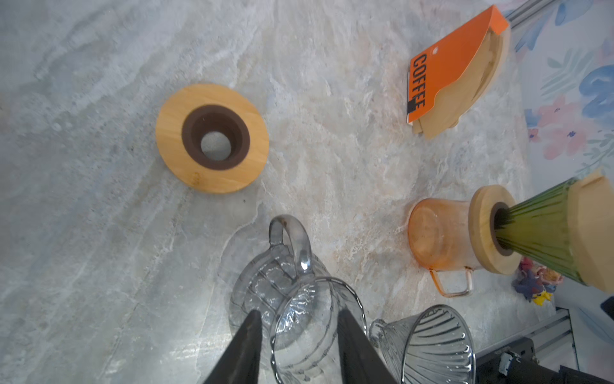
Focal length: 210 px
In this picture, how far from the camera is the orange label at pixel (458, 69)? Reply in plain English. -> In this image, the depth of the orange label at pixel (458, 69) is roughly 29.8 centimeters.
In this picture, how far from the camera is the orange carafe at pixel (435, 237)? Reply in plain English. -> In this image, the depth of the orange carafe at pixel (435, 237) is roughly 28.5 centimeters.
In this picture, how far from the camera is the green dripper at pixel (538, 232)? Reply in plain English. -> In this image, the depth of the green dripper at pixel (538, 232) is roughly 20.6 centimeters.
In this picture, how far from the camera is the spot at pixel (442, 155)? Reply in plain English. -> In this image, the depth of the spot at pixel (442, 155) is roughly 39.0 centimeters.
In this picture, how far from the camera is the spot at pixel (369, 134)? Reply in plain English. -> In this image, the depth of the spot at pixel (369, 134) is roughly 32.2 centimeters.
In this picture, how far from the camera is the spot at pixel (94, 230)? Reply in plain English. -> In this image, the depth of the spot at pixel (94, 230) is roughly 18.0 centimeters.
